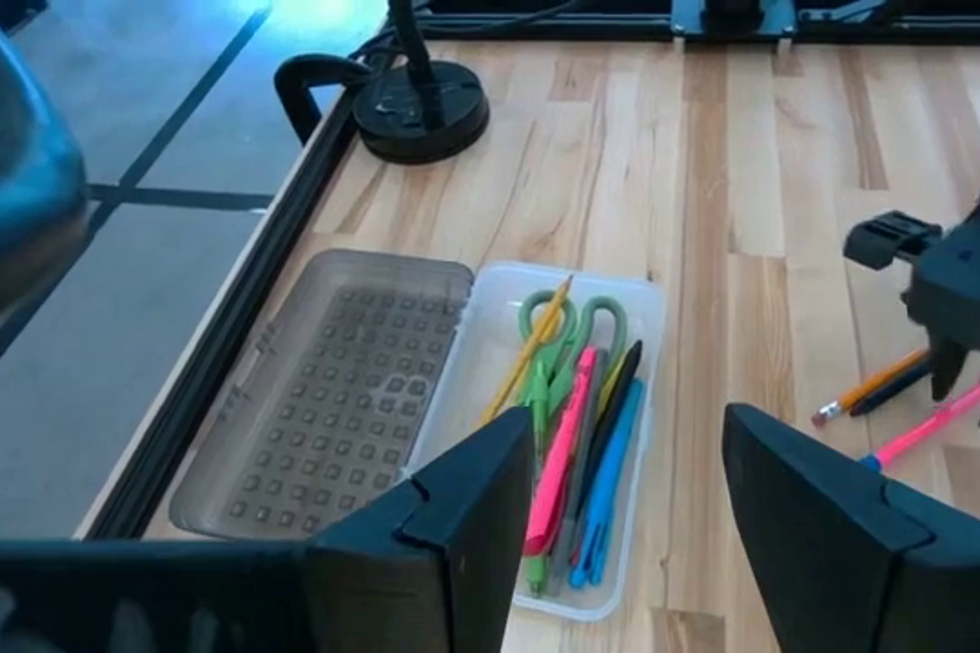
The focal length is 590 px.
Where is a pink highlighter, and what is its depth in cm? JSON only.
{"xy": [550, 497], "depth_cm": 32.4}
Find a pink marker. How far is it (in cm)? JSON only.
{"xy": [962, 405], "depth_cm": 37.2}
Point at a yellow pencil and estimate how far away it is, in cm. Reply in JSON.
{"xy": [550, 314], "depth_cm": 40.4}
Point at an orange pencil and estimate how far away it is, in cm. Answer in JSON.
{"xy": [893, 370], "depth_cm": 38.9}
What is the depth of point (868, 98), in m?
0.557
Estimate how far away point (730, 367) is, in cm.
40.4
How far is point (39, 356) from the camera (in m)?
1.498
